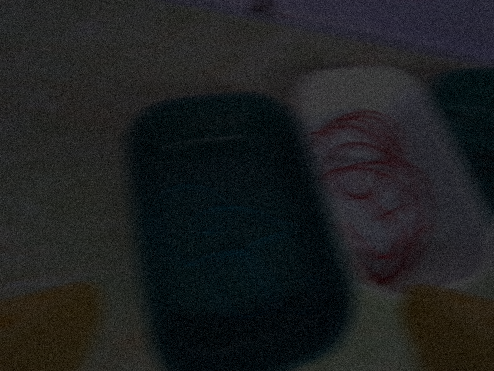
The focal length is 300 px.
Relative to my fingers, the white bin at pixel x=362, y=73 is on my right.
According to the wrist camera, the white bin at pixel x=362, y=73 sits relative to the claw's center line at 1.4 cm up.
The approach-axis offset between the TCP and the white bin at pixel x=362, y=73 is 30.3 cm.
